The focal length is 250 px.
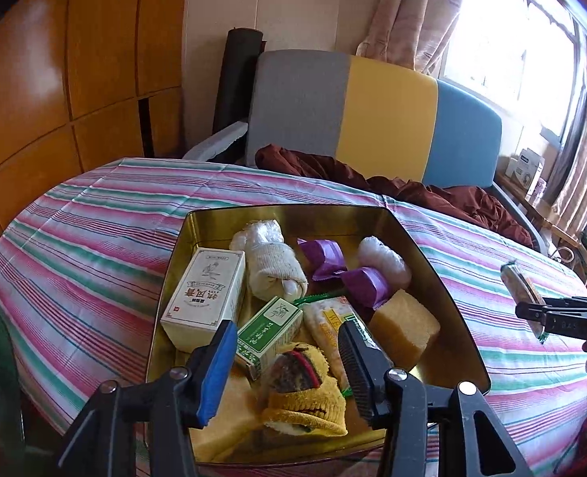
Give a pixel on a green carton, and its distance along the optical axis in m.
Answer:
[269,335], 0.188 m

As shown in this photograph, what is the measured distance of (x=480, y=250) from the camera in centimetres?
39.2

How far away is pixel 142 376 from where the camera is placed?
170 millimetres

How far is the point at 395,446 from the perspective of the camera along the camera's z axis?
41mm

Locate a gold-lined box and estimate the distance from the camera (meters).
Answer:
(441, 284), 0.227 meters

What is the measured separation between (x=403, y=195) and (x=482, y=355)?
0.367 m

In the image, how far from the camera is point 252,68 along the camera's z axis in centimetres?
91.6

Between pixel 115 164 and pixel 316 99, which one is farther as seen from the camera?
pixel 316 99

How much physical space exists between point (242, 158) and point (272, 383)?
3.282 feet

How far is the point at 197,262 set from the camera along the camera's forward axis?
22.4cm

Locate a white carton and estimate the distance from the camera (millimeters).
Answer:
(203,296), 191 millimeters

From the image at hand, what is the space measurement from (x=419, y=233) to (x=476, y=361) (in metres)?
0.270

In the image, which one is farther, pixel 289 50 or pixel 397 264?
pixel 289 50

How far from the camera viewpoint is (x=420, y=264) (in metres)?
0.264

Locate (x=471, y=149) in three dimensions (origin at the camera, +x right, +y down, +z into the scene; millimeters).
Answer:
(762, -402, 812)

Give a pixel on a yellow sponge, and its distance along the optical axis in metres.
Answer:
(404, 328), 0.196 metres

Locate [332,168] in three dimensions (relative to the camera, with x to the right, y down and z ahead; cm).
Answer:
(9.6, -17.4, 58.9)

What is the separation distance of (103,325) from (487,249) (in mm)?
651

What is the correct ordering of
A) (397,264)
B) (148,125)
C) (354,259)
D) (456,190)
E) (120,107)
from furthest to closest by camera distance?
(148,125), (120,107), (456,190), (354,259), (397,264)

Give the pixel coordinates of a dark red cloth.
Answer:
(429, 191)

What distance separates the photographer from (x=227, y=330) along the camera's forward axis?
0.101 metres

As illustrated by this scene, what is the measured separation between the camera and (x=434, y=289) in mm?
238

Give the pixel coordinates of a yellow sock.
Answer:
[304, 398]
